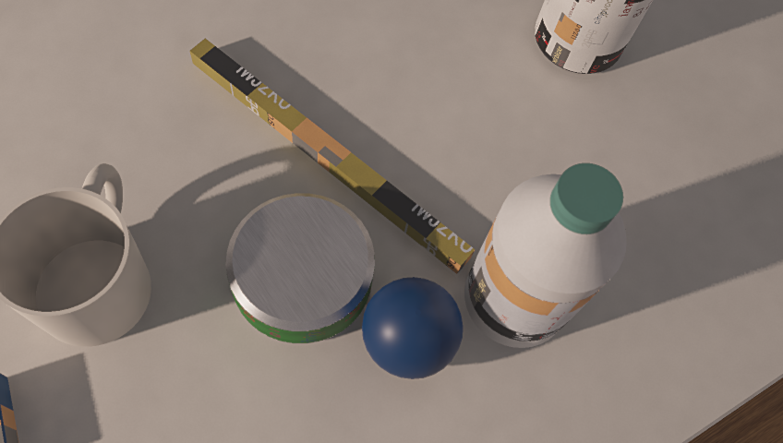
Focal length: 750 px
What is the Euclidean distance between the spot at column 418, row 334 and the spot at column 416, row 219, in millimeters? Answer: 94
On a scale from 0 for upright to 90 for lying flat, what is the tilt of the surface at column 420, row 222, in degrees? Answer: 90
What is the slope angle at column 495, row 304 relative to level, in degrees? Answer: 90
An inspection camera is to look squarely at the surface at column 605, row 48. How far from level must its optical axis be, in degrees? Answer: 0
